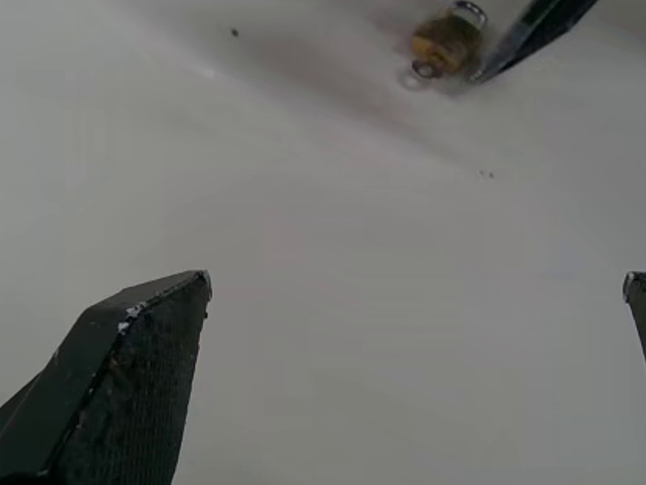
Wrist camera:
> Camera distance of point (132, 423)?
71 millimetres
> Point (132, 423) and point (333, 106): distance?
169 millimetres
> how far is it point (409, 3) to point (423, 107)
57 millimetres
